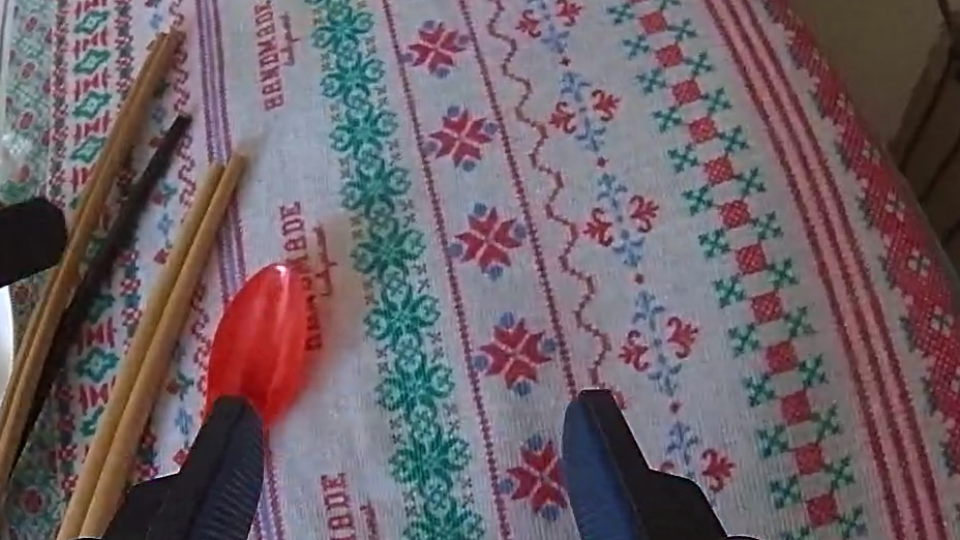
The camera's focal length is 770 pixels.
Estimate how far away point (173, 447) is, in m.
0.185
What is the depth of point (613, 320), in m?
0.164
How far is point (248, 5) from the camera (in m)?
0.230
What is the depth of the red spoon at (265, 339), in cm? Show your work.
Actual size ~ 2.5 cm
Endpoints: (218, 321), (312, 358)
Size in the image = sqrt((312 - 218)**2 + (358 - 321)**2) = 101 px
Depth = focal length * actual size / size in the image = 770 * 2.5 / 101 = 19.1 cm
